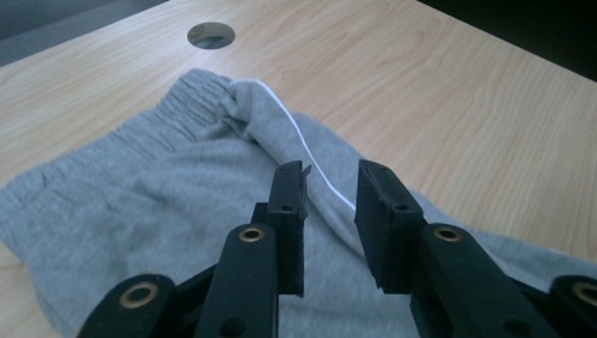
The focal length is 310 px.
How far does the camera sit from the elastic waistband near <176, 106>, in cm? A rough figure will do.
It's 25 cm away.
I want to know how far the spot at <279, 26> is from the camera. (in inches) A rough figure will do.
Roughly 13 in.
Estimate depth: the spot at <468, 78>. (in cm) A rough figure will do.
32 cm or so.
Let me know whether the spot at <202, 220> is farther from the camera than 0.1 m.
yes
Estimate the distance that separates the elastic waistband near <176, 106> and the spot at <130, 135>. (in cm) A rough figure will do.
Estimated: 4 cm.
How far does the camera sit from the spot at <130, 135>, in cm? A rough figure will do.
Looks like 24 cm.
